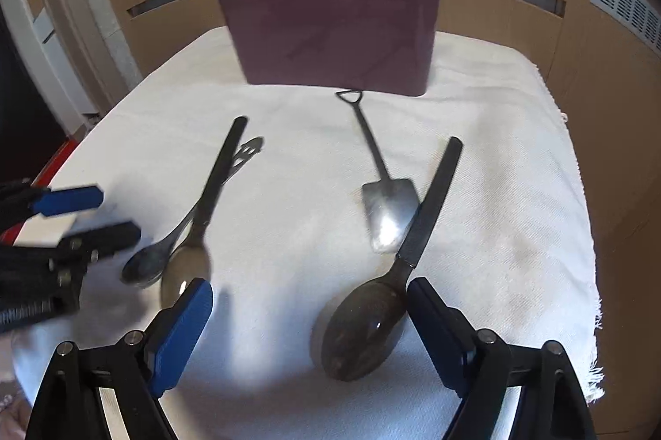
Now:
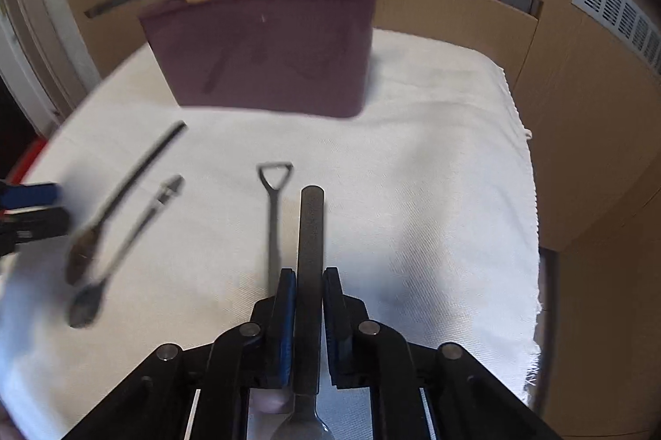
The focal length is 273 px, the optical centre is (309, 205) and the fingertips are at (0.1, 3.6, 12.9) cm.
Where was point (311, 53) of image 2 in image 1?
[383, 34]
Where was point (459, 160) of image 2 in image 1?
[515, 130]
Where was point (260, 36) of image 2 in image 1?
[332, 17]
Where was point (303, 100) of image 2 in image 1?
[373, 78]
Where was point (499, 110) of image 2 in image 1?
[540, 95]
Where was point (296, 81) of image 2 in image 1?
[368, 59]
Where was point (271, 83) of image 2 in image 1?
[343, 60]
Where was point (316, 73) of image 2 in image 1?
[387, 52]
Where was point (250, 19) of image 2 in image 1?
out of view
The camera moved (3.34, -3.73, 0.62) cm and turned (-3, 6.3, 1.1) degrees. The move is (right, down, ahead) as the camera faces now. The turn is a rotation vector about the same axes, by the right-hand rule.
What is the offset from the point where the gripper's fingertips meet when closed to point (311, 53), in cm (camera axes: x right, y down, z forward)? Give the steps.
Same point in image 1: (383, 34)
Lens distortion: too large to triangulate
Depth by eye ≈ 15.6 cm
Right of the camera ≈ 0.1 cm
Down from the camera ≈ -9.8 cm
From the fingertips = (right, down, depth) - fingertips = (0.1, -9.8, 15.6) - (0.1, 3.6, 12.9) = (0.0, -13.4, 2.7) cm
Is that point where the fingertips would close? no
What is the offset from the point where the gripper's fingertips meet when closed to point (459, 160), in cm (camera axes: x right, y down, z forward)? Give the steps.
Same point in image 1: (515, 130)
Lens distortion: too large to triangulate
Depth by eye ≈ 16.6 cm
Right of the camera ≈ 10.4 cm
Down from the camera ≈ -3.1 cm
From the fingertips = (right, down, depth) - fingertips = (10.4, -3.1, 16.6) - (0.1, 3.6, 12.9) = (10.3, -6.7, 3.7) cm
Is that point where the fingertips would close? no
